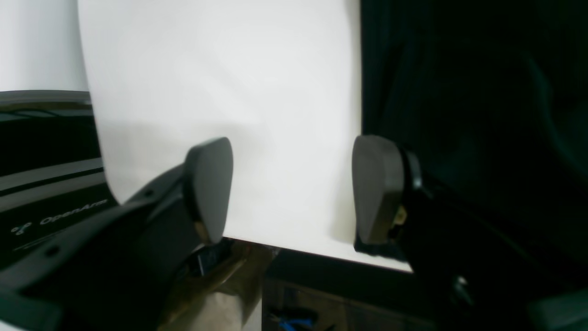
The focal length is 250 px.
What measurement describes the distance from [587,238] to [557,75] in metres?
0.096

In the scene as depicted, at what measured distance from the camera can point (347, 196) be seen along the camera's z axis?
192 mm

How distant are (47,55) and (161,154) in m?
0.292

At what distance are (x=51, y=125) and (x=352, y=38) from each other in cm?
109.9

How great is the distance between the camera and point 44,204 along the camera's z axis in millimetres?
783

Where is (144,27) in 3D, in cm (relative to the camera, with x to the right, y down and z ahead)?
(-14.3, -13.0, 22.9)

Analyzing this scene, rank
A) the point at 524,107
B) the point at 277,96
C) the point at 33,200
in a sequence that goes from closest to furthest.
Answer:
the point at 524,107, the point at 277,96, the point at 33,200

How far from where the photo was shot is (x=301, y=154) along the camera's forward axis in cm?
20.0

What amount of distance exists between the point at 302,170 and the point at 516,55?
15.0cm

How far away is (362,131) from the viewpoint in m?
0.177

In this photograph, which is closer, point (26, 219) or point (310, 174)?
point (310, 174)

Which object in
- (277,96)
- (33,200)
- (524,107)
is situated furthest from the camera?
(33,200)

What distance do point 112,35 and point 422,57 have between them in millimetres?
279

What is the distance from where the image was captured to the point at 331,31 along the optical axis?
173 millimetres

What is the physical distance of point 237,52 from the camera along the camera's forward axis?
0.669 feet

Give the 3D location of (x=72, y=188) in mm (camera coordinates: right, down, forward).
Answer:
(-773, 70, 843)

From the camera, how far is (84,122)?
0.938m

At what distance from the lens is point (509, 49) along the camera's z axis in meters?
0.139

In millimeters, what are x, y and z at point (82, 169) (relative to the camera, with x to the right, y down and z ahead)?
(-753, 6, 860)

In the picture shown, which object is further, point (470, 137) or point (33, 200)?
point (33, 200)

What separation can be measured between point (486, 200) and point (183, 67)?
0.259 m

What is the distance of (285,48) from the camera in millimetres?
188

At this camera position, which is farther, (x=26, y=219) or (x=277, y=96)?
(x=26, y=219)
